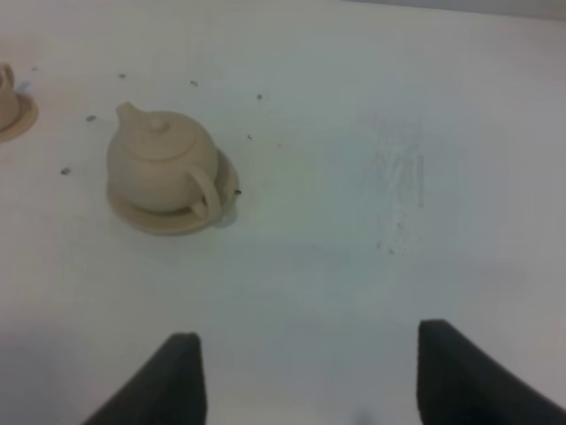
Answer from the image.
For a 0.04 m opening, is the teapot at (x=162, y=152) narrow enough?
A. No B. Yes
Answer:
A.
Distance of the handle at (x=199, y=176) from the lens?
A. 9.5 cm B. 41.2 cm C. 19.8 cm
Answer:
B.
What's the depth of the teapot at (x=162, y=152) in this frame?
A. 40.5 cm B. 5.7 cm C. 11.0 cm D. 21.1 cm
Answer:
A.
